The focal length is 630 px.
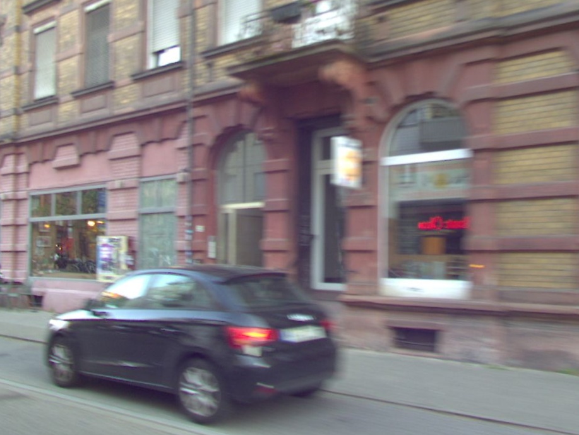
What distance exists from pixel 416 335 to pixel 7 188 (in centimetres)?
1255

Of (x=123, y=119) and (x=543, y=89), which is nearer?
(x=543, y=89)

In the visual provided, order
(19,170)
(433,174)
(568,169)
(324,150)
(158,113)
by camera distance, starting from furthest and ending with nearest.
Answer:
1. (19,170)
2. (158,113)
3. (324,150)
4. (433,174)
5. (568,169)

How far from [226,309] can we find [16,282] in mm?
12752

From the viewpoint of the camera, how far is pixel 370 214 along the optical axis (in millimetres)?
10002

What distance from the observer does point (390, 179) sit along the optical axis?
1046cm

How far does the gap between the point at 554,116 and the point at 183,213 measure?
7177 mm

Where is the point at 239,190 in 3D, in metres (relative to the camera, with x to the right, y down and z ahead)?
(-1.05, -0.54, 13.14)

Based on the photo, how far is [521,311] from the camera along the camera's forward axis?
27.8 feet

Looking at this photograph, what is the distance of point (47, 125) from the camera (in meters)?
16.2

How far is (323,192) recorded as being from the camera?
1167 cm

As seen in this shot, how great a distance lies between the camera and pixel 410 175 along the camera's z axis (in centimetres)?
1051

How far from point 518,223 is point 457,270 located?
4.92 feet

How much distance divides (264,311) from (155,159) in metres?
8.38

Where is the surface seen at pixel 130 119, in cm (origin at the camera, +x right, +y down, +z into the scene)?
(-353, -210, 1387)

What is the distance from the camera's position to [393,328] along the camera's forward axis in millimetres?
9574

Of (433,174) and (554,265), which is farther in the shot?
(433,174)

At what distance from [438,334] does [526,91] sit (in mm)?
3472

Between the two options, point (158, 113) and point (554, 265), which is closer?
point (554, 265)

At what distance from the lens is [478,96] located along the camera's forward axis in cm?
901

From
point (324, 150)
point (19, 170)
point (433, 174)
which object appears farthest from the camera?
point (19, 170)

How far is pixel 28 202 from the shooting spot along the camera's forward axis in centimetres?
1662

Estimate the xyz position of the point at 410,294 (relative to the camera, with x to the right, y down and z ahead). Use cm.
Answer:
(184, 115, 973)
